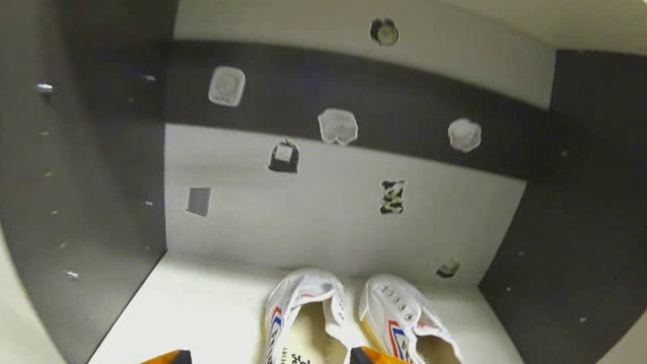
- From where the camera stands, is the spot at column 502, row 28 or the spot at column 94, row 322 closer?
- the spot at column 94, row 322
- Measure the straight-line distance from the spot at column 438, row 47 to the spot at column 9, row 275. Answer in cm.
- 45.1 centimetres
- please estimate depth for the spot at column 154, row 98
Answer in cm.
- 31.1 centimetres
- Guess how far the spot at column 82, row 138 is from the lens. Answer in cm.
- 19.0 centimetres
- I wonder if the spot at column 438, row 47 is further away from the camera than the spot at column 9, row 275.
- yes
- What's the length of the vector from the spot at column 82, row 138 to the spot at column 502, row 28? Answer in cm.
- 47.4 centimetres
- Report the depth value at the spot at column 269, row 315. Answer in cm.
- 30.7 centimetres
